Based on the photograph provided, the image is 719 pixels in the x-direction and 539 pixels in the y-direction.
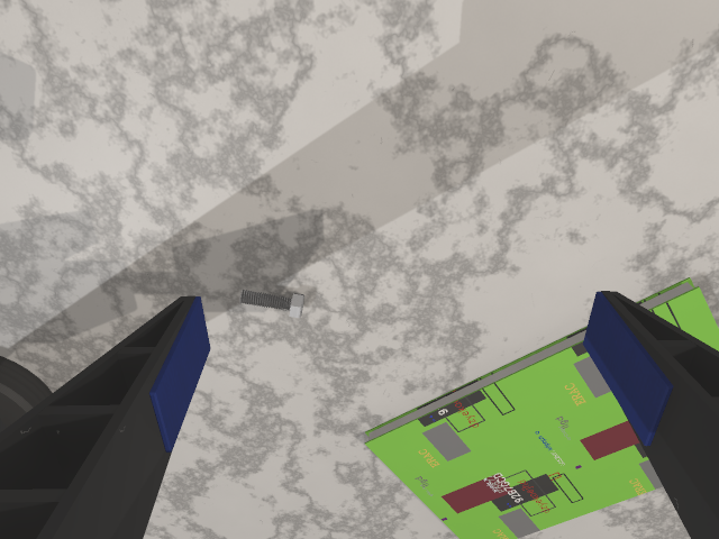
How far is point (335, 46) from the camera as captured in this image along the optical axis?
22.2 centimetres

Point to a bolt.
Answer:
[274, 301]

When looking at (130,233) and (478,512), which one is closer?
(130,233)

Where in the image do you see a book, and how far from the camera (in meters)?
(530,437), 0.323 meters

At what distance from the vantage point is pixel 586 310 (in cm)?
28.6

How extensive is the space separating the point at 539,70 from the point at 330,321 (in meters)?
0.165

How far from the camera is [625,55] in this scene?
0.220 metres

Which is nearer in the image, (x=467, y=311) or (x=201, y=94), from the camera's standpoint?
(x=201, y=94)

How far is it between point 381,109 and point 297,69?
1.61 inches

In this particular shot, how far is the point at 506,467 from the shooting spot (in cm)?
33.8

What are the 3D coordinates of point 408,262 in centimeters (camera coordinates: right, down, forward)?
(2.6, -0.4, 27.4)

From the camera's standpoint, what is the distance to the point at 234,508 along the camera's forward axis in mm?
384

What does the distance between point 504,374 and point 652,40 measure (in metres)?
0.183

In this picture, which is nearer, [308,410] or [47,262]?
[47,262]

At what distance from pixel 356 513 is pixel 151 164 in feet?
0.930

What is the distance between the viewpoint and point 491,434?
32.3 cm

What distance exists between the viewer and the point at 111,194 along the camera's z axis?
0.260 metres

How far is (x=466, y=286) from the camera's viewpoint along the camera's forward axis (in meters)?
0.280

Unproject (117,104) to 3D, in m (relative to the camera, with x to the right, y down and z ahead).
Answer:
(-0.110, -0.075, 0.237)
